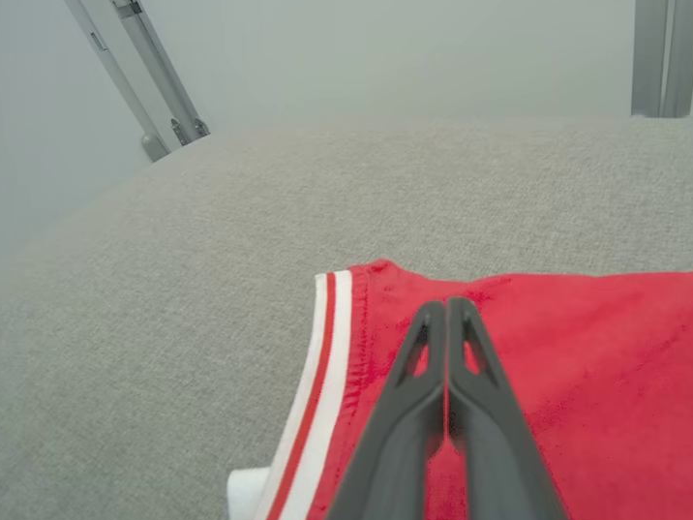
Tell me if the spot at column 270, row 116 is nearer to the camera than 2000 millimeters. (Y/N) Y
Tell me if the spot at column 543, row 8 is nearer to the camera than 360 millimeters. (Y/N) N
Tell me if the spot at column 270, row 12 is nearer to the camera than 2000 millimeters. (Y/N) Y
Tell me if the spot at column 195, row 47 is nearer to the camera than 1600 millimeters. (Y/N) Y
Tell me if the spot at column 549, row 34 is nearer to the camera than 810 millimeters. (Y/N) Y
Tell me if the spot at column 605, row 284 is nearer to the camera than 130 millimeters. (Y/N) N
